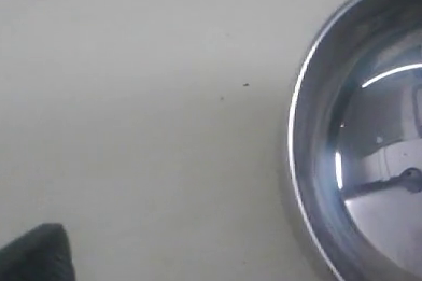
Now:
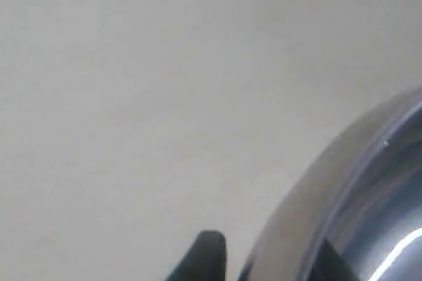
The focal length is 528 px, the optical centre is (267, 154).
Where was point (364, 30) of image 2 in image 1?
out of view
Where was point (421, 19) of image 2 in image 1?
out of view
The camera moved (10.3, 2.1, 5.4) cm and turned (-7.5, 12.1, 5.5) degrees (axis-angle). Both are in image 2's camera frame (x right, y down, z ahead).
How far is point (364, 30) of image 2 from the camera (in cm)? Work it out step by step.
Same point in image 1: out of view, so can't triangulate
Estimated depth: about 24.8 cm
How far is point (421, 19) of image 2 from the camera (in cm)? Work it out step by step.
Same point in image 1: out of view, so can't triangulate
Estimated depth: about 25.8 cm
